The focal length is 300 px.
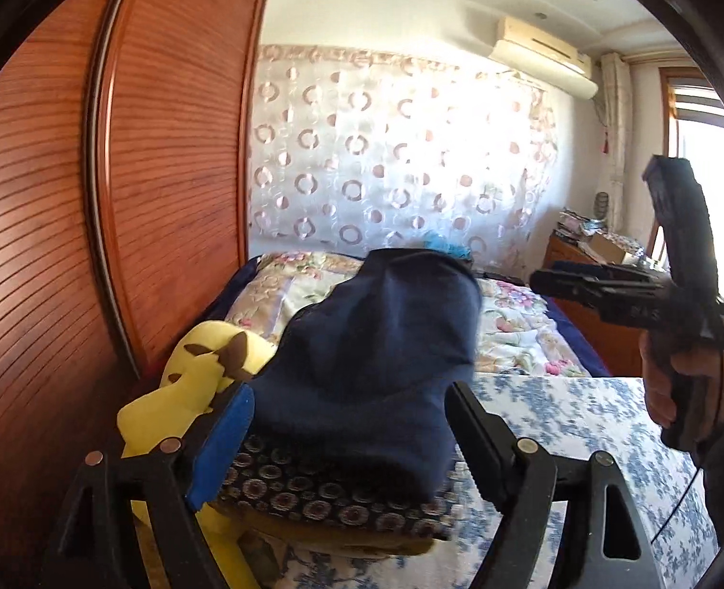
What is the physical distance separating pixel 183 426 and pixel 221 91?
948 mm

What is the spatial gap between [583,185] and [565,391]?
230.9cm

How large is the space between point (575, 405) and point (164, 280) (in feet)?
2.882

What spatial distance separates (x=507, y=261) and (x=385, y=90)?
4.897 feet

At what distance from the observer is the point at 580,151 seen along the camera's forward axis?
5.417 feet

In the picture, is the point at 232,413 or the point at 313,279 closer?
the point at 232,413

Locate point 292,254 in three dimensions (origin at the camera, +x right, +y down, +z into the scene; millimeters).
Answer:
(-319, -186, 1332)

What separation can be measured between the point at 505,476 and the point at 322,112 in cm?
205.8

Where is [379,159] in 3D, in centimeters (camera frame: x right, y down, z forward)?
(12.1, -89.3, 181.5)

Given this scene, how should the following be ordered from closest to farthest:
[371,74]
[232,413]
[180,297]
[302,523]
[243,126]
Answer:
1. [232,413]
2. [302,523]
3. [180,297]
4. [243,126]
5. [371,74]

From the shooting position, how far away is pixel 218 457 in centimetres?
7.1

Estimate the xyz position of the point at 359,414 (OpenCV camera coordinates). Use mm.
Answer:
(-1, 73, 169)

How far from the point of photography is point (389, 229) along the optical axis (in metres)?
2.020

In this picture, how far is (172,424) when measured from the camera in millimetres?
259

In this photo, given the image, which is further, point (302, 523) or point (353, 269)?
point (353, 269)

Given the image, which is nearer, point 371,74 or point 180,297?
point 180,297

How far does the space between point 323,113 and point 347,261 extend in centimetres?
109.9

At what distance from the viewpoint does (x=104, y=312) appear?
423 mm

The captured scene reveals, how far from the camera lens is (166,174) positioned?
56.5 centimetres

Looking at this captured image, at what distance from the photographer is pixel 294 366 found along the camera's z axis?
0.690 ft

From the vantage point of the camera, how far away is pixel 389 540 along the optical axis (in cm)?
12.1

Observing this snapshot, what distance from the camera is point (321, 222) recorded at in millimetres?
2017

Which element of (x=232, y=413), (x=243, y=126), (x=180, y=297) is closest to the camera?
(x=232, y=413)
